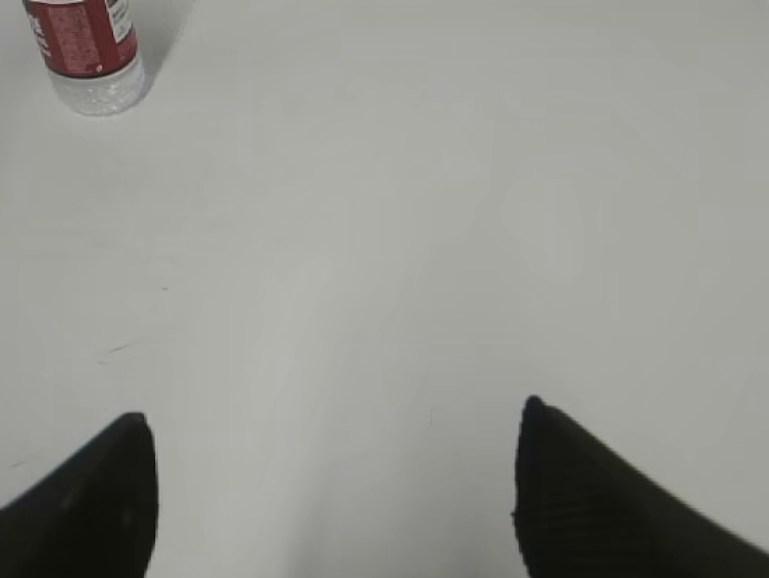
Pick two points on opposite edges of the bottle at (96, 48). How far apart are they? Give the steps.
Real span: about 6.2 cm
Endpoints: (45, 63), (135, 38)
Span in the image = sqrt((135 - 45)^2 + (63 - 38)^2) = 93 px
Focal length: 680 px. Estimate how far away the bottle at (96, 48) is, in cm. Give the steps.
Depth = focal length * real span / span in the image = 680 * 6.2 / 93 = 45.3 cm
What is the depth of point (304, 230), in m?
0.440
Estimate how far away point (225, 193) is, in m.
0.456
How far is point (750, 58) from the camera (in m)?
0.560
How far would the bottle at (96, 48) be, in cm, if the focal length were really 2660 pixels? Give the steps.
Depth = focal length * real span / span in the image = 2660 * 6.2 / 93 = 177.3 cm
